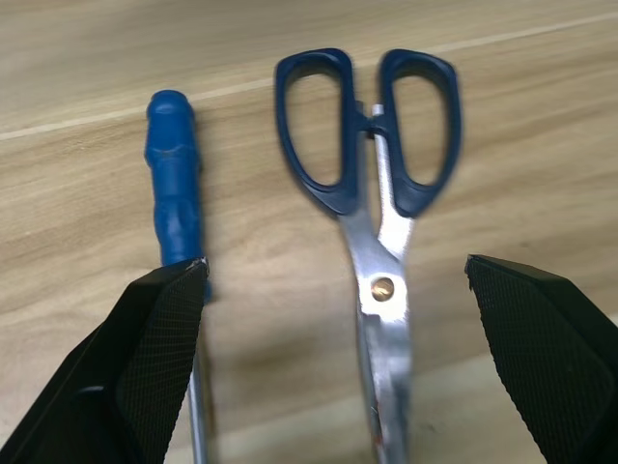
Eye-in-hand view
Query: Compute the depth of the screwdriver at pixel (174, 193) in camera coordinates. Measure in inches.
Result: 6 in.
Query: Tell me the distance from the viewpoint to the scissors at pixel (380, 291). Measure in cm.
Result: 15 cm.
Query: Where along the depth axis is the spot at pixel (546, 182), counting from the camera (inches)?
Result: 6 in.
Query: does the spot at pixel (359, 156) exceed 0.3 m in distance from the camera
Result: No.
